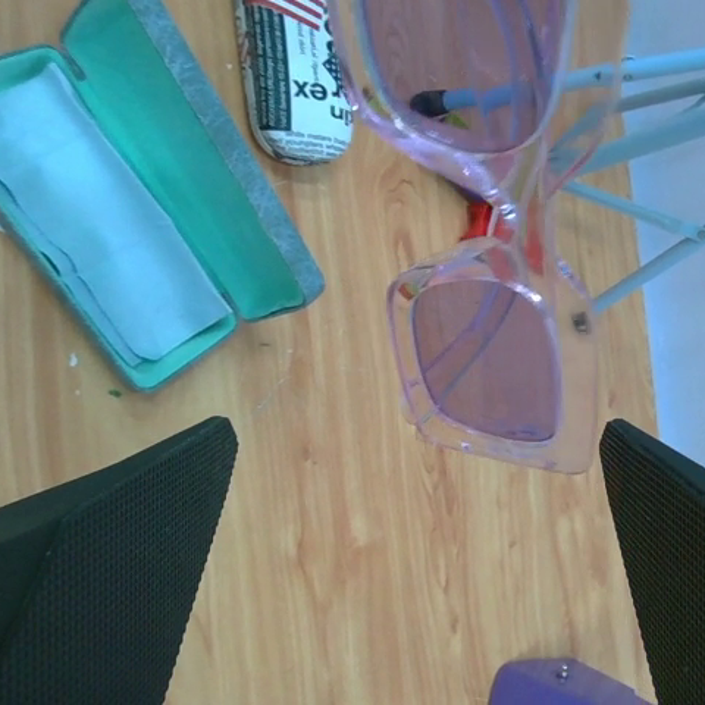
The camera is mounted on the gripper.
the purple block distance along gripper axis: 1.5 inches
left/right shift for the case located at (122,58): 5.3 inches to the left
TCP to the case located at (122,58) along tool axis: 7.7 inches
